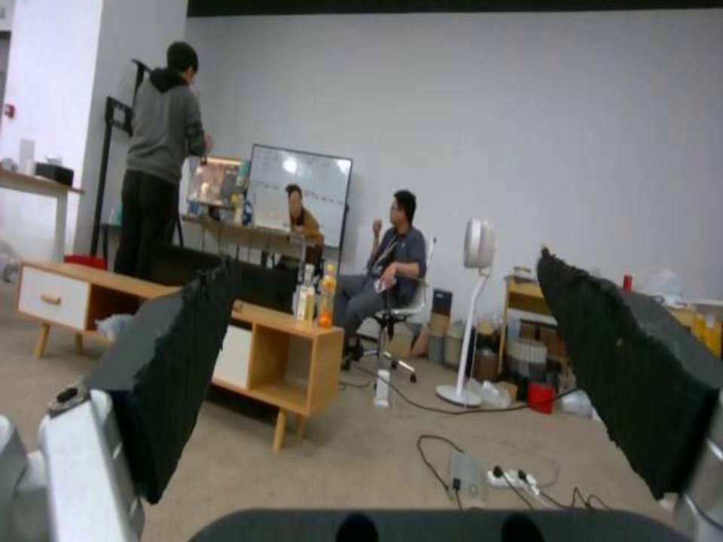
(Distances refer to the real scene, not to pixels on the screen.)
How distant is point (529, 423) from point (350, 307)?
136.5 centimetres

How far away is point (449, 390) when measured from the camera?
2.695m

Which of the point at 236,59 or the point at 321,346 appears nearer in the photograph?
the point at 321,346

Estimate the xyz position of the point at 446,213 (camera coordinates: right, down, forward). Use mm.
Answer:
(1001, -510, 4451)

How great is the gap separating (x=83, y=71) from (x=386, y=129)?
10.733 ft

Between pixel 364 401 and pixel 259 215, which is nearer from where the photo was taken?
pixel 364 401

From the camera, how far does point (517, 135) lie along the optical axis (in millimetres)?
4255

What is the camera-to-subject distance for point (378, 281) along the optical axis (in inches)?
107.87

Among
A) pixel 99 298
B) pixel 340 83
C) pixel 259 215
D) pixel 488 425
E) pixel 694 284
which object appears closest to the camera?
pixel 99 298

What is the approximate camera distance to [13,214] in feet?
11.845

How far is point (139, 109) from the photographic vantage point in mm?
2540

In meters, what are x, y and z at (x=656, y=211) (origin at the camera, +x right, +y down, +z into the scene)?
(3.068, -0.451, 3.840)

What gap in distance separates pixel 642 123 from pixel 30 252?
6.380 metres

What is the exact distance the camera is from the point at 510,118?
4283 millimetres

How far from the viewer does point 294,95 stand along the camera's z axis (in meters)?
5.092

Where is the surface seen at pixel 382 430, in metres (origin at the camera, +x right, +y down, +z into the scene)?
(0.092, 0.630, 1.904)

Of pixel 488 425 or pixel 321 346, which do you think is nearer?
pixel 321 346

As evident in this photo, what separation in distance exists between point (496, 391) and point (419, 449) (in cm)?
121.2

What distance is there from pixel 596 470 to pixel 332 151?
12.984 feet

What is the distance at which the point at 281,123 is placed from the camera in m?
5.135

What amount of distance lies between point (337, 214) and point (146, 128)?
8.210 feet

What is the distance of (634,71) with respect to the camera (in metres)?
3.944

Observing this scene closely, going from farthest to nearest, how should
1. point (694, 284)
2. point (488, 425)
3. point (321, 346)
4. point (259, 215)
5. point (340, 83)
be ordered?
point (340, 83)
point (694, 284)
point (259, 215)
point (488, 425)
point (321, 346)
